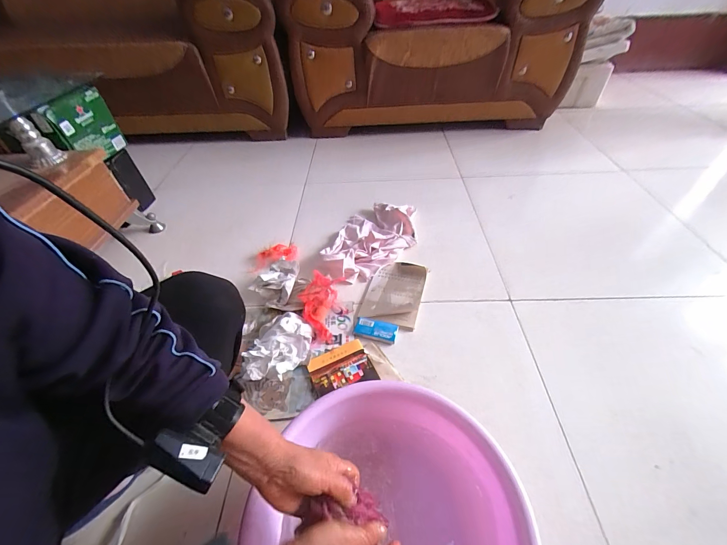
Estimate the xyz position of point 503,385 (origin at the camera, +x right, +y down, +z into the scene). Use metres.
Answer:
(0.292, 0.236, 0.661)

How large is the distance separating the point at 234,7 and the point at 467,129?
1083 millimetres

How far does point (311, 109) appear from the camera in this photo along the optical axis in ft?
4.819

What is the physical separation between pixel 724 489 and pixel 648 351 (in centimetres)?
25.1

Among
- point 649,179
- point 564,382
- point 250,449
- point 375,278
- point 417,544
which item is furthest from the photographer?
point 649,179

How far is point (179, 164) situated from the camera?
1750mm

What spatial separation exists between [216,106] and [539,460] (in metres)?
1.745

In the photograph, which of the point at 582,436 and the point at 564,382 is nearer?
the point at 582,436

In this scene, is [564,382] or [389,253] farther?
[389,253]

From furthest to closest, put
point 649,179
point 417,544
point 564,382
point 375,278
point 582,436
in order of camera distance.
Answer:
point 649,179
point 375,278
point 564,382
point 582,436
point 417,544

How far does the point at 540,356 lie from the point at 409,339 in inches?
11.36

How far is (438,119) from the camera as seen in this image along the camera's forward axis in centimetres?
143.8

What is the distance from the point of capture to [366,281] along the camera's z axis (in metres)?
0.862

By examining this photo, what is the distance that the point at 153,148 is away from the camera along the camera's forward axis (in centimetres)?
168.6

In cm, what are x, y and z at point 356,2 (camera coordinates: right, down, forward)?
(-2.9, -111.3, 130.6)

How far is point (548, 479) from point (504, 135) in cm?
135.5

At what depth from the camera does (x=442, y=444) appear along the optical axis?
0.528 metres

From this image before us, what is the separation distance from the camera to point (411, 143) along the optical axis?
139.5 centimetres

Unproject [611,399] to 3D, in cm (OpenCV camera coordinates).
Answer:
(49.5, 25.3, 63.2)

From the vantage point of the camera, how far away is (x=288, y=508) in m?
0.353

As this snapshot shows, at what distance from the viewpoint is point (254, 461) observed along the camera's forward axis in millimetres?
343

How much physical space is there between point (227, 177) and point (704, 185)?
89.22 inches

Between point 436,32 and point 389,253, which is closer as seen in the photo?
point 389,253
